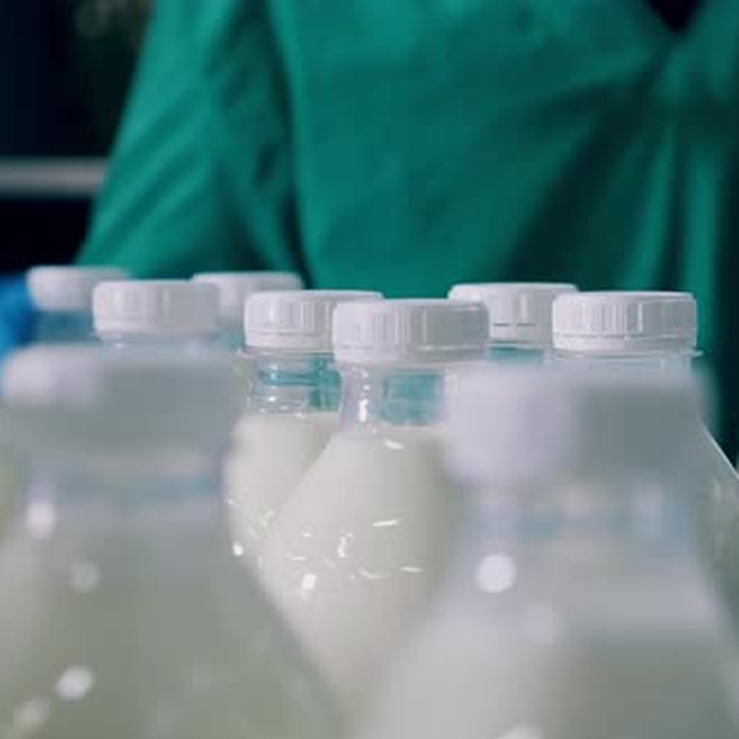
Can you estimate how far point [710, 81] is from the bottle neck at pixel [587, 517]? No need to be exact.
28 inches
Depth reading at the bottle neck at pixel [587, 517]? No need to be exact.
13 inches
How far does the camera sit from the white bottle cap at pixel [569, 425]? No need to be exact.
12 inches
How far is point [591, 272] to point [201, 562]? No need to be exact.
28 inches
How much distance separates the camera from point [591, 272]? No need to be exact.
41 inches
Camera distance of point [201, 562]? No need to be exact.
14 inches
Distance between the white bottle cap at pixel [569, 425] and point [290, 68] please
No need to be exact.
30 inches
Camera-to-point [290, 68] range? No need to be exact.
42 inches
